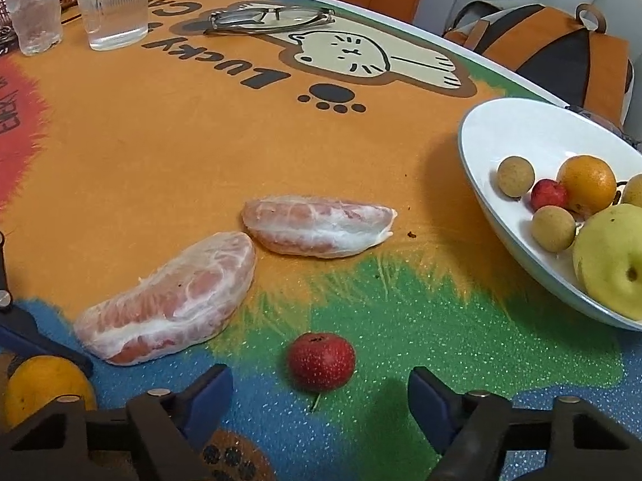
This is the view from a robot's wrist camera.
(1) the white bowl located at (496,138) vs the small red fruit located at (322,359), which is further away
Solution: The white bowl.
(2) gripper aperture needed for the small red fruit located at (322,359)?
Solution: 2.7 centimeters.
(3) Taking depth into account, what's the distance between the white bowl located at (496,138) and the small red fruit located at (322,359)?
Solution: 19.7 centimeters.
